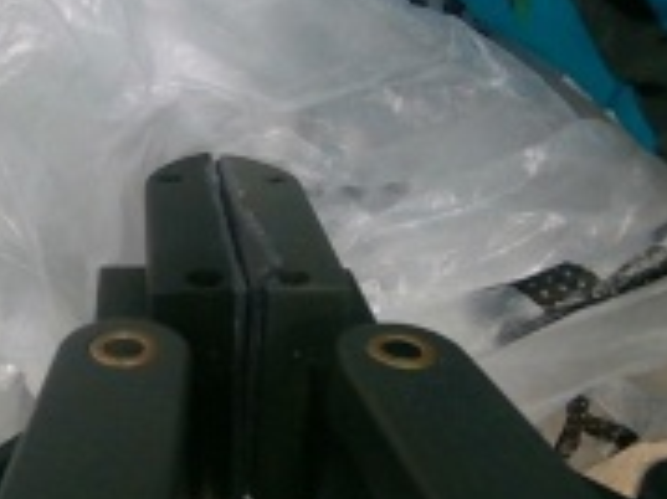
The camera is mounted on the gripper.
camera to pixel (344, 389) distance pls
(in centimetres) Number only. 7.3
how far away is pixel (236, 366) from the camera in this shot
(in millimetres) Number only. 84
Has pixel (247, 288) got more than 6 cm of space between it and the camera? Yes.
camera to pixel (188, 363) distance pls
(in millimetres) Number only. 73
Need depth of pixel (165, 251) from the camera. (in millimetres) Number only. 88
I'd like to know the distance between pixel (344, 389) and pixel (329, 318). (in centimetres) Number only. 1.1
